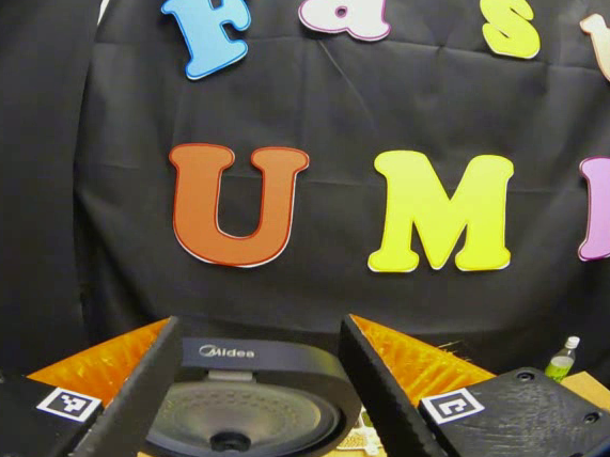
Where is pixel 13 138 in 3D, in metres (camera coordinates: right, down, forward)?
(-0.640, -0.193, 0.518)

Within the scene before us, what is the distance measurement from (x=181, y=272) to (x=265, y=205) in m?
0.27

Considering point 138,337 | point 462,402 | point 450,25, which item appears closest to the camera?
point 462,402

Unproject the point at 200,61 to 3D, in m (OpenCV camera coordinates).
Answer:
(-0.253, -0.456, 0.705)

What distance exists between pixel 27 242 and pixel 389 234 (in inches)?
32.69

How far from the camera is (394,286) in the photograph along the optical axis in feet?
2.46

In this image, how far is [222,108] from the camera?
723 mm

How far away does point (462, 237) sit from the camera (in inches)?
29.14

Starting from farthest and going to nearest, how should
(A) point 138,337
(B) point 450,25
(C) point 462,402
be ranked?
(B) point 450,25
(A) point 138,337
(C) point 462,402

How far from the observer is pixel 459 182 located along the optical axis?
28.64 inches

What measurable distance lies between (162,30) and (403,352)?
95.3cm

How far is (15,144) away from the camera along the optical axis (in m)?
0.53

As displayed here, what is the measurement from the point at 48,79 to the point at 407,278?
1.00m

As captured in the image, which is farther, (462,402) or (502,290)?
(502,290)

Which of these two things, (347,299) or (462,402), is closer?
(462,402)

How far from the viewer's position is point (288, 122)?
28.50 inches

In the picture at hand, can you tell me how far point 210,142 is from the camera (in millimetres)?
727

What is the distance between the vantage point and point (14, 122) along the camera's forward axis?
511 millimetres

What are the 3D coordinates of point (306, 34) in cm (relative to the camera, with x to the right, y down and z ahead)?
(1.2, -52.6, 69.7)

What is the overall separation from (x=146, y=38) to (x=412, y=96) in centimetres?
71.1

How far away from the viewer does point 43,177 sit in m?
0.61

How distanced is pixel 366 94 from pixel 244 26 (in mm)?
369

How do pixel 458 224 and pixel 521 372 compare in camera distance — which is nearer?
pixel 521 372
